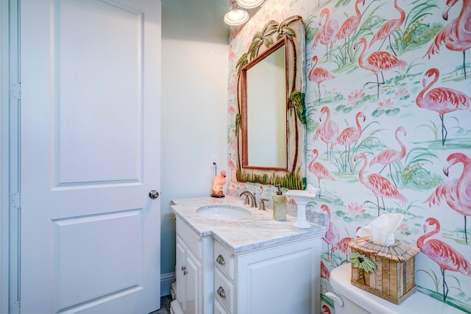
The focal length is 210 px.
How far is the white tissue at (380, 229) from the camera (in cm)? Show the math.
Opposite edges: (357, 235), (403, 215)
Real size: about 17.3 cm
Size in pixels = sqrt((403 - 357)^2 + (235 - 215)^2) = 50 px
Depth = focal length * real size / size in pixels = 210 * 17.3 / 50 = 72.7 cm
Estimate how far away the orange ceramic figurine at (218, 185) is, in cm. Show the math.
Opposite edges: (221, 170), (219, 197)
Real size: about 23.1 cm
Size in pixels = sqrt((221 - 219)^2 + (197 - 170)^2) = 27 px
Depth = focal length * real size / size in pixels = 210 * 23.1 / 27 = 179.7 cm
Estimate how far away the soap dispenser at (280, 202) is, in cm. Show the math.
Opposite edges: (279, 184), (279, 220)
Real size: about 19.9 cm
Size in pixels = 220 - 184 = 36 px
Depth = focal length * real size / size in pixels = 210 * 19.9 / 36 = 116.1 cm
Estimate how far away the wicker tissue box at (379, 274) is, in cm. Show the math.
Opposite edges: (350, 270), (415, 270)
Real size: about 20.7 cm
Size in pixels = 415 - 350 = 65 px
Depth = focal length * real size / size in pixels = 210 * 20.7 / 65 = 66.9 cm
